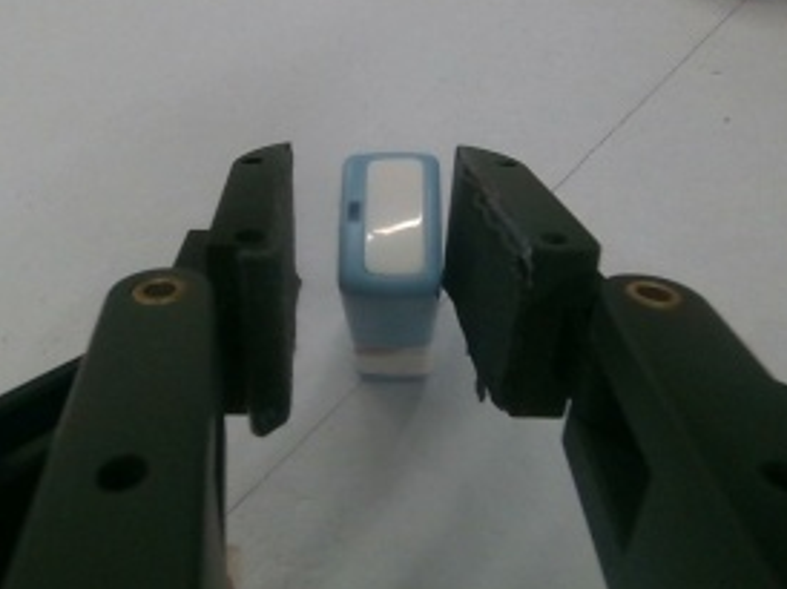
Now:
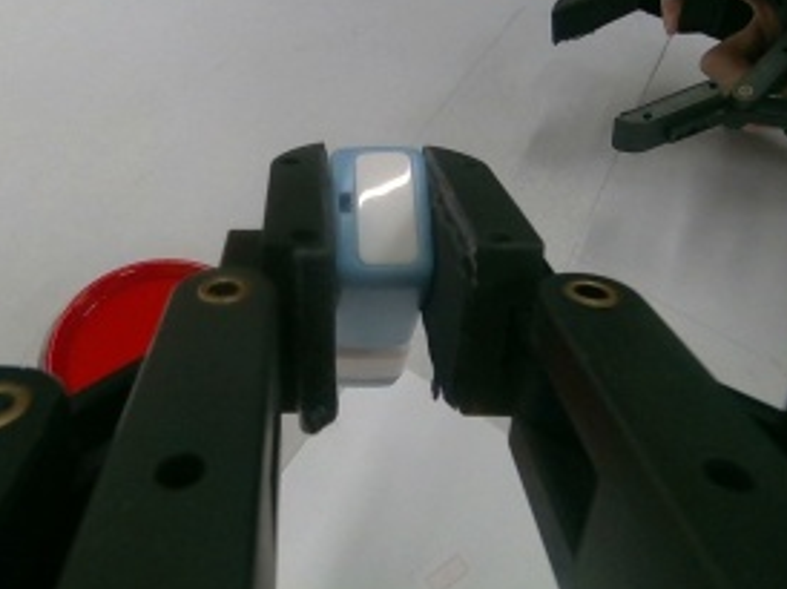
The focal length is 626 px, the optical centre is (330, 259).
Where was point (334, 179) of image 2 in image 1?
moved
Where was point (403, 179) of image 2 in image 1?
moved
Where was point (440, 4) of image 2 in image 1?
out of view
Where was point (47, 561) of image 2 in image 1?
on the gripper
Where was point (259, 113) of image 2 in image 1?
out of view
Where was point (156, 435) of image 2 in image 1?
on the gripper
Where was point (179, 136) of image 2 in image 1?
out of view
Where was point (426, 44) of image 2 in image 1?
out of view
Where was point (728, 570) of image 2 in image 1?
on the gripper
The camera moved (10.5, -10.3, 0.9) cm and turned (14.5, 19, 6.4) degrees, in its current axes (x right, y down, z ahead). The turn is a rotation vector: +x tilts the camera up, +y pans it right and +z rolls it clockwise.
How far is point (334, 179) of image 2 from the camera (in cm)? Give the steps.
Match in image 1: it moved, so can't triangulate
Depth by eye: about 10.9 cm
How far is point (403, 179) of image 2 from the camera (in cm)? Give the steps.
Match in image 1: it moved, so can't triangulate
Depth by eye: about 10.7 cm
